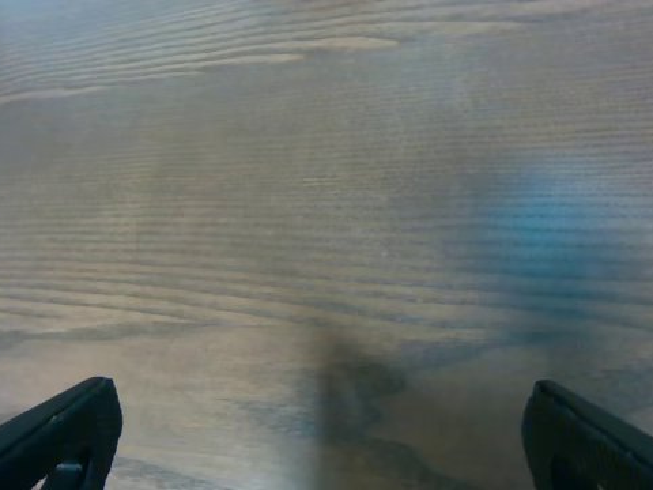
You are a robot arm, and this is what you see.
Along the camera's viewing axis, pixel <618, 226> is 19 centimetres out.
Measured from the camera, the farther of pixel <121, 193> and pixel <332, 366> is pixel <121, 193>.
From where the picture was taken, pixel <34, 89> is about 36 centimetres away.
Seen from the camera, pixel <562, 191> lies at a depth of 20 centimetres.
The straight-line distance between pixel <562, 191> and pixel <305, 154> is 13 centimetres.
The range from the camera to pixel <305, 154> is 25 centimetres.
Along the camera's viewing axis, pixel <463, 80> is 25 centimetres out.
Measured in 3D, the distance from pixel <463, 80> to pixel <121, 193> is 21 centimetres.
